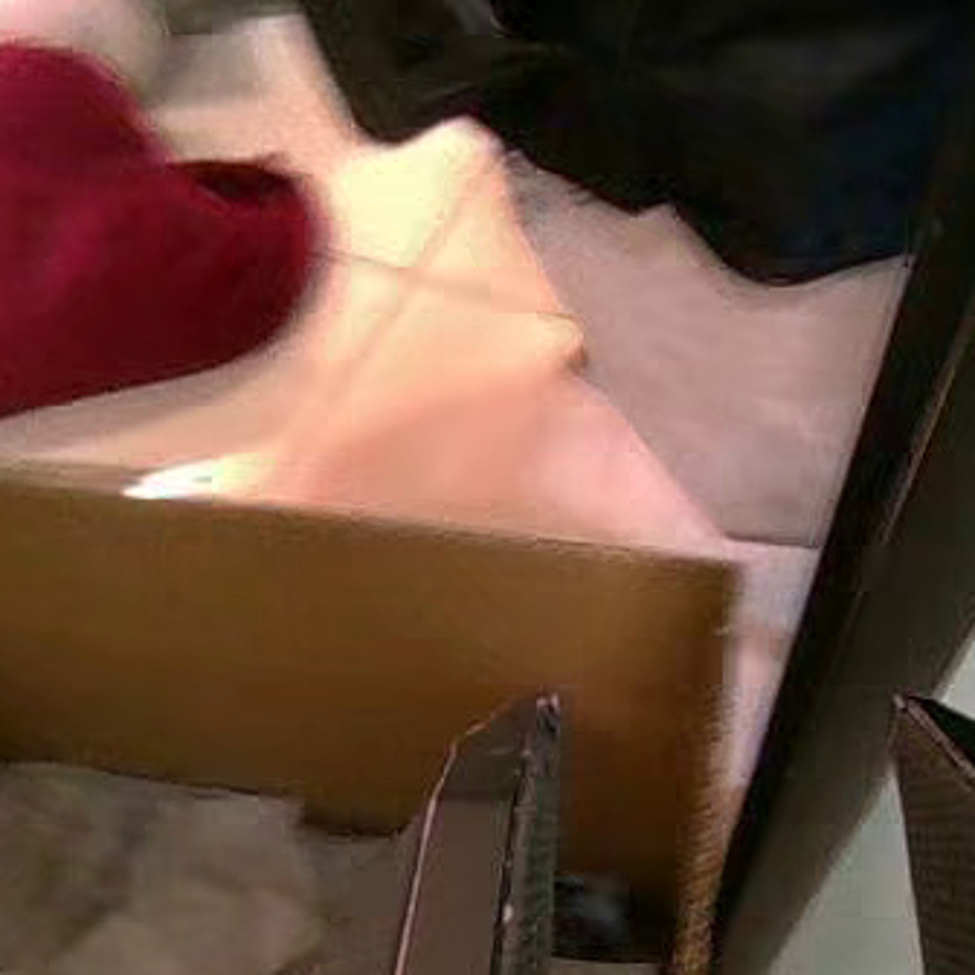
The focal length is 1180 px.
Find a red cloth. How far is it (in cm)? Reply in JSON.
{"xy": [85, 265], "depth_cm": 89.0}
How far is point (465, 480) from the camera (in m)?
0.934
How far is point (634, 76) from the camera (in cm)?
46.1
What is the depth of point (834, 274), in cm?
50.0
